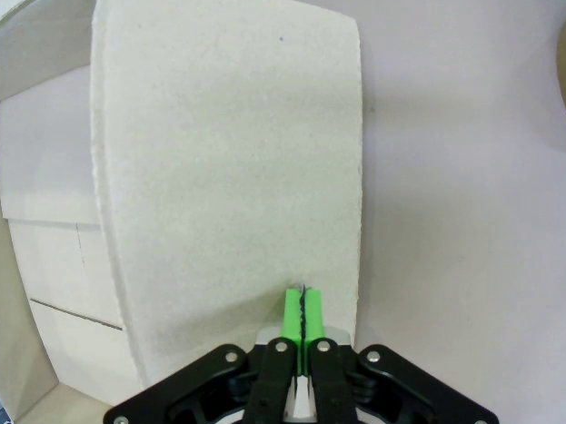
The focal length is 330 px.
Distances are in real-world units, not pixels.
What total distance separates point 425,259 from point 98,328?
28.1cm

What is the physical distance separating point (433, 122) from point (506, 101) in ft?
0.169

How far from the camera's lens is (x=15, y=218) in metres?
0.248

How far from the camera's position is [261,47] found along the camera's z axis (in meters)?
0.122

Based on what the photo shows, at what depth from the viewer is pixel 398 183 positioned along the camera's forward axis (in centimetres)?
17.9

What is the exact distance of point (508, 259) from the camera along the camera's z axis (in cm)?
17.2

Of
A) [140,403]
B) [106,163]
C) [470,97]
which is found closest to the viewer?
[140,403]

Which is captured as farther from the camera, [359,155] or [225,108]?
[359,155]

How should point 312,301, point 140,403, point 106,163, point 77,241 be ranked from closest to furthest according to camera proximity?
point 140,403 → point 106,163 → point 312,301 → point 77,241

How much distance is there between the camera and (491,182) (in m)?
0.166

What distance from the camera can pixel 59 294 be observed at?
258 millimetres

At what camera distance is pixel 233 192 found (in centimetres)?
12.6

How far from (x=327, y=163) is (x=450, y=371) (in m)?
0.180

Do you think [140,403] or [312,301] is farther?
[312,301]

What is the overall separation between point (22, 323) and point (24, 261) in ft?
0.248

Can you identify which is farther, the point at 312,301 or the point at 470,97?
the point at 470,97

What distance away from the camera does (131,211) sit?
0.350 ft

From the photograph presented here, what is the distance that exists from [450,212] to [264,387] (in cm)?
14.9

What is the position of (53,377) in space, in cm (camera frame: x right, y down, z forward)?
(-28.9, 20.5, 29.3)

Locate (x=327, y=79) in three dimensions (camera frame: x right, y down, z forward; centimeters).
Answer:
(2.2, -6.7, 15.3)

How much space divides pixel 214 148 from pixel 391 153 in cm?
10.5

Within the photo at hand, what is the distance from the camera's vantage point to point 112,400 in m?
0.281

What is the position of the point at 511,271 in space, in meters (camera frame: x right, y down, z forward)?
(0.150, 0.039, 0.173)
